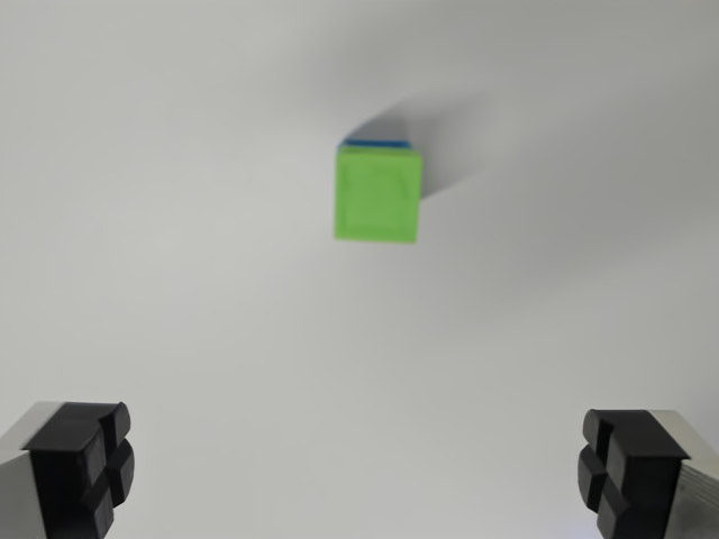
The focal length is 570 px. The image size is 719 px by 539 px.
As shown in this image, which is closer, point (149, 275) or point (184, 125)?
point (184, 125)

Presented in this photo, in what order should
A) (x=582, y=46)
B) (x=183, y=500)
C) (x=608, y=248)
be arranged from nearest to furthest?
1. (x=582, y=46)
2. (x=608, y=248)
3. (x=183, y=500)

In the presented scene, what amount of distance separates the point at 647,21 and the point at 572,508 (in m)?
0.43

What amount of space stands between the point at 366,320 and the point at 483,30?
0.25 meters

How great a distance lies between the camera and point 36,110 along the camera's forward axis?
45.1 cm

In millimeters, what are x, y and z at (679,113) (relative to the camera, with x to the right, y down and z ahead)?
(239, -121, 442)

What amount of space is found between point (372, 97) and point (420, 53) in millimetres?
48

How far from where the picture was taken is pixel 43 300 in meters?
0.50

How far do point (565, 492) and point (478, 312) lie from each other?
8.19 inches

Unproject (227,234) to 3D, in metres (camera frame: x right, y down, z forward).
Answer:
(-0.119, -0.031, 0.478)

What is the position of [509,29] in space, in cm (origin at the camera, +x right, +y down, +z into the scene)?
(10.5, -18.0, 42.6)

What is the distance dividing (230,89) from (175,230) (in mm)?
126

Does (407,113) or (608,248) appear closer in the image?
(407,113)

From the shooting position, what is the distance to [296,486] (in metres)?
0.55

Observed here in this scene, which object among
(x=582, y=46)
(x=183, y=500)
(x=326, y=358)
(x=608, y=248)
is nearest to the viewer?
(x=582, y=46)

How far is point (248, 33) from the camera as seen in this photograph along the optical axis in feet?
1.41

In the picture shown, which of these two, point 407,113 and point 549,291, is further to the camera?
point 549,291

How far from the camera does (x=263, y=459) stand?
21.49 inches

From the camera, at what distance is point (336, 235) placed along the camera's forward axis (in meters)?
0.37

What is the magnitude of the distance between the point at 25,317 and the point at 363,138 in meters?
0.34

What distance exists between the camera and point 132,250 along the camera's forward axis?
0.48m

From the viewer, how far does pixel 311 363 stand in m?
0.51

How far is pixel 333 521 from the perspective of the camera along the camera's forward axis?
566 millimetres
